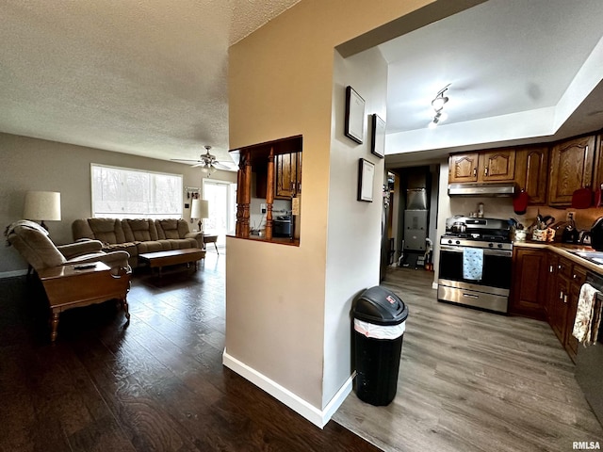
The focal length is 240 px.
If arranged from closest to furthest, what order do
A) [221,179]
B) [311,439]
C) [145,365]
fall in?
[311,439] < [145,365] < [221,179]

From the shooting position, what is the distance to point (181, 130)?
3.95m

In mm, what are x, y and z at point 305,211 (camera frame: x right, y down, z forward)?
(26, -88, 1465)

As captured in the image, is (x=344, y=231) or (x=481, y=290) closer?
(x=344, y=231)

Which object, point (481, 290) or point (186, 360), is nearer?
point (186, 360)

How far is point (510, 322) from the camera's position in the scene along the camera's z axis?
2928 millimetres

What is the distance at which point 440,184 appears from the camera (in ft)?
13.8

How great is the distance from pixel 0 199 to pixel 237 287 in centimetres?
527

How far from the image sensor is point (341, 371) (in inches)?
64.6

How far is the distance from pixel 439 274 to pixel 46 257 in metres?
4.84

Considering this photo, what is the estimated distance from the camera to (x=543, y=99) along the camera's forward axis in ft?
8.63

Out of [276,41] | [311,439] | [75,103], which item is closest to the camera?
[311,439]

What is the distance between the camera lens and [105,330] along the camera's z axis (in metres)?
2.53

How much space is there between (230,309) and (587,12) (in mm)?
3094

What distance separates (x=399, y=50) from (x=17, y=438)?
3444mm

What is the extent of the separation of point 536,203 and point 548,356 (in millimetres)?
2088

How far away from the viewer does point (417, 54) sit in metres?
1.90

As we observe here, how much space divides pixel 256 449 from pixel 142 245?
189 inches

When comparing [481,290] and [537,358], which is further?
[481,290]

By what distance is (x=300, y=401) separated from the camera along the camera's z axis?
1534mm

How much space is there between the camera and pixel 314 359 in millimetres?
1466

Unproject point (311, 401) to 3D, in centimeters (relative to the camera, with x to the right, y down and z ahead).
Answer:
(6, 108, 149)

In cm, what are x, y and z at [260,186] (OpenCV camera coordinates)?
(-41, -39, 243)
